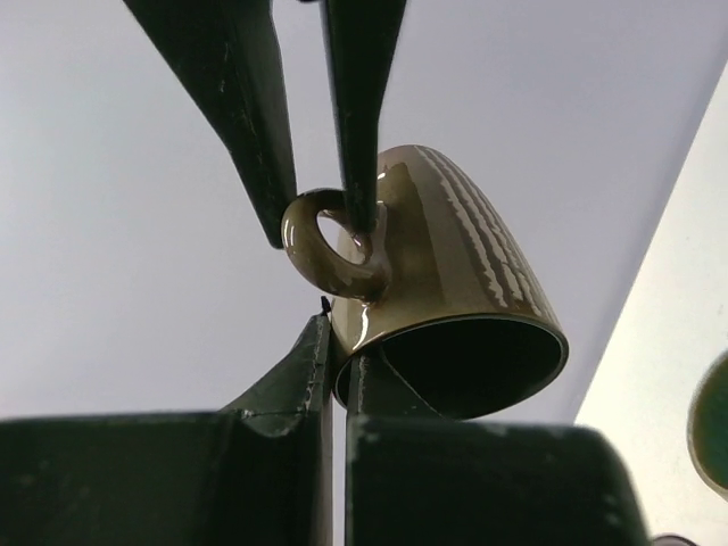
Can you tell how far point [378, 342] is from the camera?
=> 11.0 centimeters
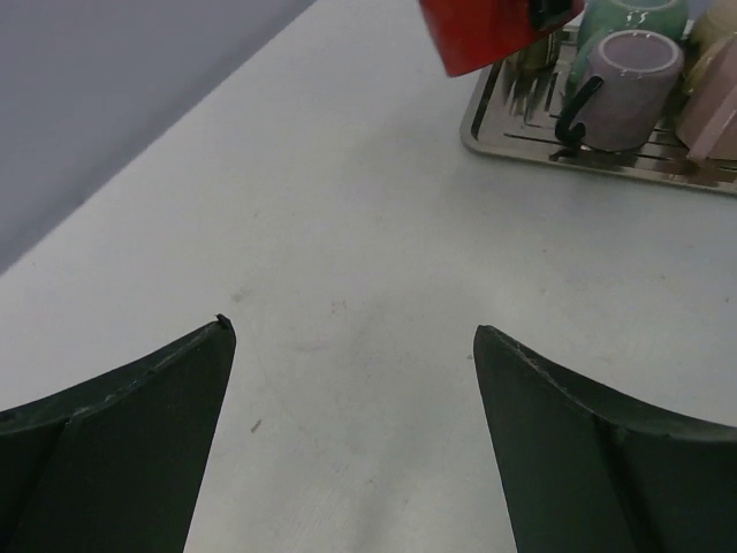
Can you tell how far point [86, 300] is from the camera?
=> 45.7 centimeters
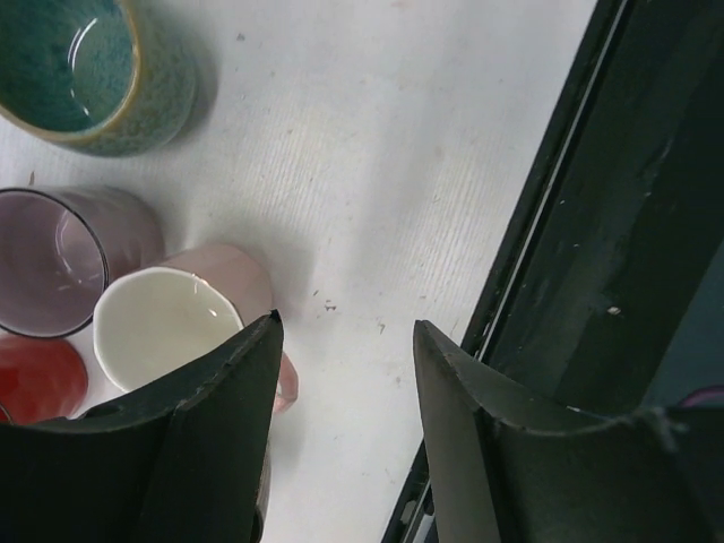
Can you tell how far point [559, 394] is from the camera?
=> 36.0 centimeters
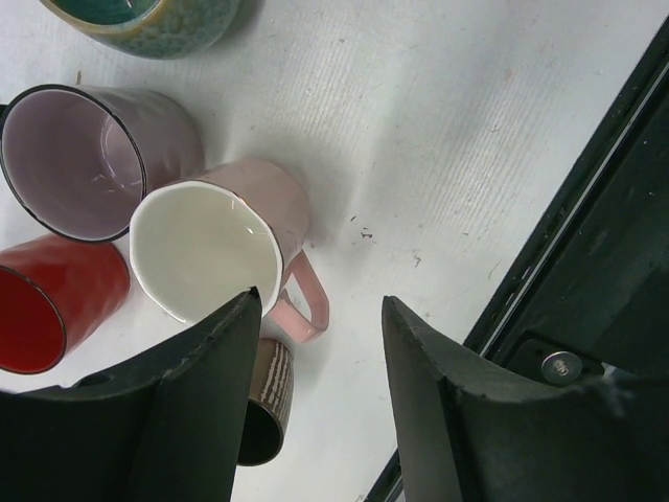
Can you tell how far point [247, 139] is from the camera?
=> 29.4 centimeters
